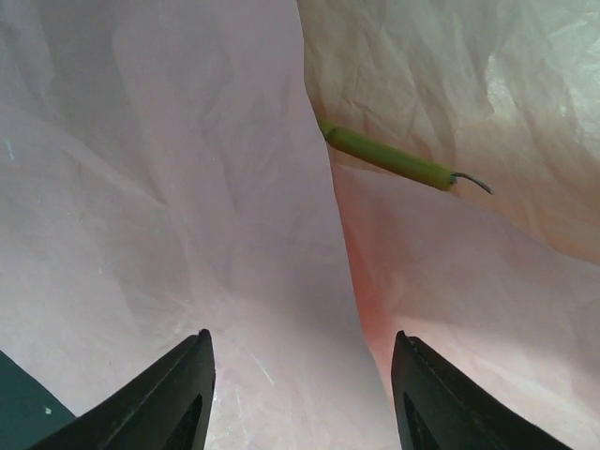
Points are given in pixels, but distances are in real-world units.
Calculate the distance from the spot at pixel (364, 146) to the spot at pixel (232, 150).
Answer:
About 0.049 m
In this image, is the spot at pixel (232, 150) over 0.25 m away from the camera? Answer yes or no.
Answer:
No
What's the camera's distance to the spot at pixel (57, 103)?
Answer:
About 0.160 m
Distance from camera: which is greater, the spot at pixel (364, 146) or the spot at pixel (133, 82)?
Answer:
The spot at pixel (133, 82)
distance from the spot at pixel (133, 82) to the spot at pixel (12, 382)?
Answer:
About 0.262 m
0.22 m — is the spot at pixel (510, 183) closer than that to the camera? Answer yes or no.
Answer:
Yes
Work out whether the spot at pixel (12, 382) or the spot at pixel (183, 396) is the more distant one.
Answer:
The spot at pixel (12, 382)
